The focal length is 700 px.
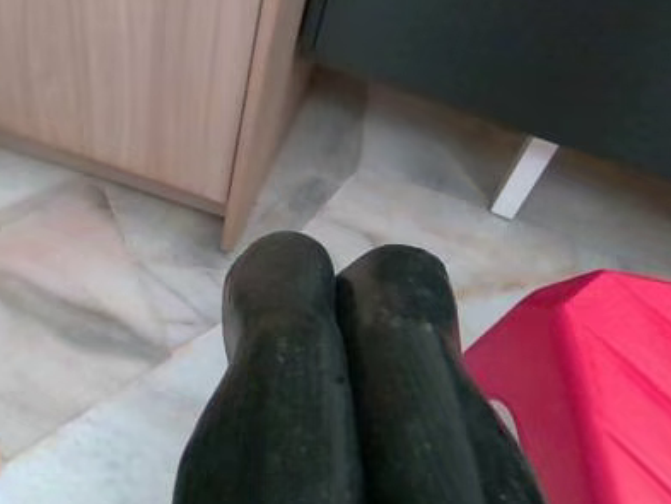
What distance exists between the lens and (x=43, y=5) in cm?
66.3

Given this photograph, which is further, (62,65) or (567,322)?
(62,65)

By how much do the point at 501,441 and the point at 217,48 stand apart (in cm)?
64.6

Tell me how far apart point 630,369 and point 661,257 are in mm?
771

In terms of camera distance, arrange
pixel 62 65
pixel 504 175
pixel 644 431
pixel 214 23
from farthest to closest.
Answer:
pixel 504 175
pixel 62 65
pixel 214 23
pixel 644 431

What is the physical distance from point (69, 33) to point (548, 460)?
23.63 inches

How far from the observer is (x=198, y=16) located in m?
0.639

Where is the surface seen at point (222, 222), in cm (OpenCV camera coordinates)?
(-15.0, -3.9, 89.3)

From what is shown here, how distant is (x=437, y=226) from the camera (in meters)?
0.980

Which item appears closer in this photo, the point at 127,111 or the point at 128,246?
the point at 127,111

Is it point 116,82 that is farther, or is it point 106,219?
point 106,219

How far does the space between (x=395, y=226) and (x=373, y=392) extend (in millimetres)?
895

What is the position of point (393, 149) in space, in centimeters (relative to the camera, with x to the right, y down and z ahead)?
(8.6, -15.8, 106.5)

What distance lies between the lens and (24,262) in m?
0.782

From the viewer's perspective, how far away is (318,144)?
1.031 meters

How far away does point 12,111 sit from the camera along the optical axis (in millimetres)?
774

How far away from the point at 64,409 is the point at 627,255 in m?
0.805

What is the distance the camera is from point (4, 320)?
0.731 m

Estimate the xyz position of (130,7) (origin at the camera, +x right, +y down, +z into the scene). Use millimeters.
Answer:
(-198, -236, 646)

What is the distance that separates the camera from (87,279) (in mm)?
792

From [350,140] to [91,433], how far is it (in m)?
0.581

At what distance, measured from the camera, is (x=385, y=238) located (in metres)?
0.939

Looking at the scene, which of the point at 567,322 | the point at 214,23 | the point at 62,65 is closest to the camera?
the point at 567,322
